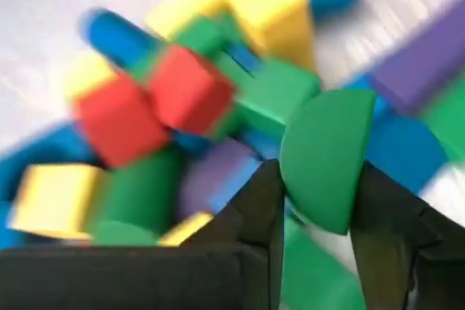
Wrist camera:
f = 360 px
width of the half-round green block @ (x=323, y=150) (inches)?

0.9 inches

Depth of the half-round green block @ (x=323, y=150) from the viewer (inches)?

3.7 inches

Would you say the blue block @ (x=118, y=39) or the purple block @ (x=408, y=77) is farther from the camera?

the blue block

